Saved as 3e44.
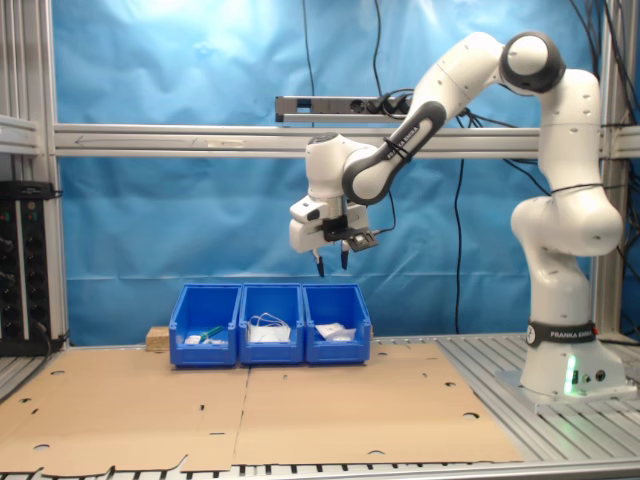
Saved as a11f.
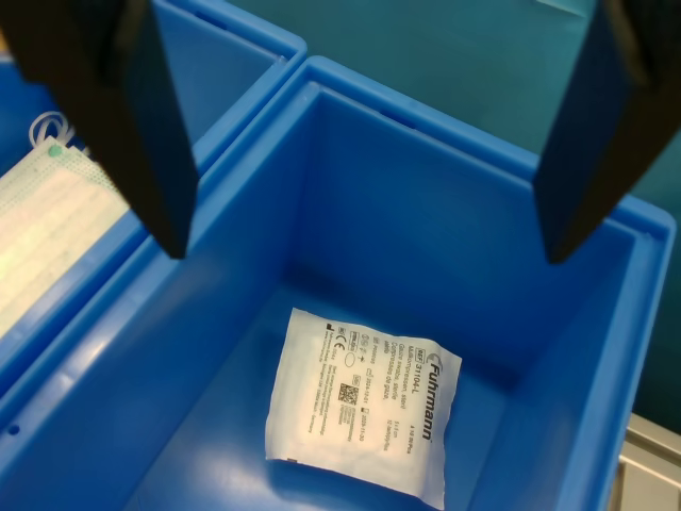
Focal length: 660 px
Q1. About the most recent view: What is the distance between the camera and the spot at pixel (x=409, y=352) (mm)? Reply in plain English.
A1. 294 mm.

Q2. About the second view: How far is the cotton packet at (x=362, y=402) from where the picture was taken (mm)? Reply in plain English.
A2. Around 281 mm.

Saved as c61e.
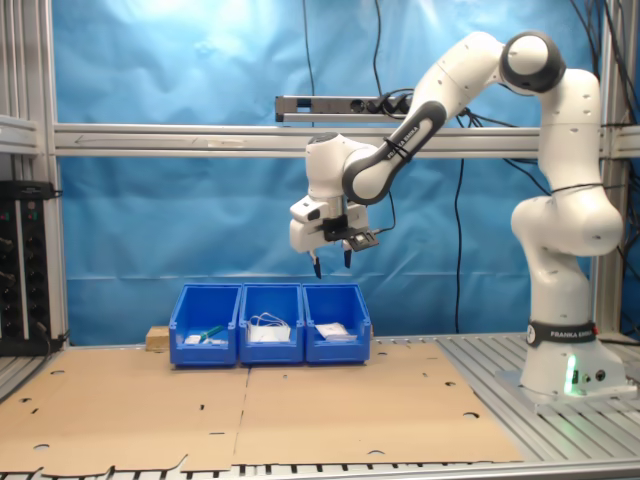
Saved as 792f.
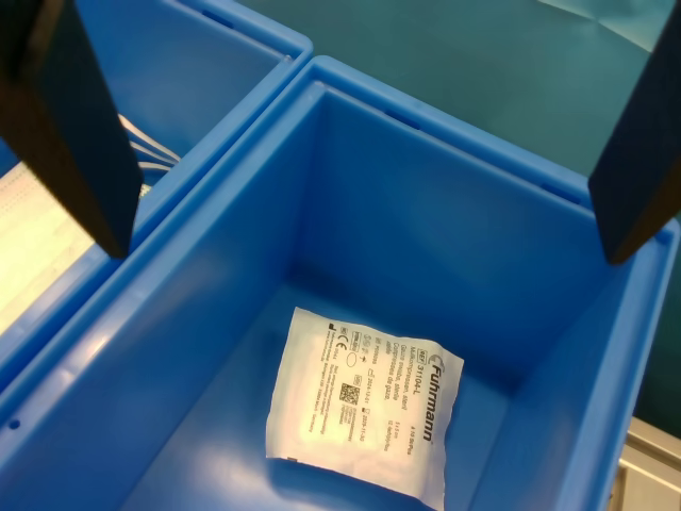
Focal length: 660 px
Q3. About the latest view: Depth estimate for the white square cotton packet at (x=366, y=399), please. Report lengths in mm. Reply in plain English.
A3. 281 mm from the camera.

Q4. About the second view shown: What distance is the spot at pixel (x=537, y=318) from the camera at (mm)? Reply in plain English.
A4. About 293 mm from the camera.

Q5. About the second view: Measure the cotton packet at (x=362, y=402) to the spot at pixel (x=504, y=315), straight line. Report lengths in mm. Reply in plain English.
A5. Straight line: 78 mm.

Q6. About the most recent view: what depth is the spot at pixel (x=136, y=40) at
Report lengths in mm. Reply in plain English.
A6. Roughly 307 mm from the viewpoint.

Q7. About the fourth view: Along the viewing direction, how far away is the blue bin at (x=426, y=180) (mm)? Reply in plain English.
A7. The camera is 268 mm from the blue bin at (x=426, y=180).

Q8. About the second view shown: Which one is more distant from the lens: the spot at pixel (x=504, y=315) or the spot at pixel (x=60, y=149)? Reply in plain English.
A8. the spot at pixel (x=60, y=149)

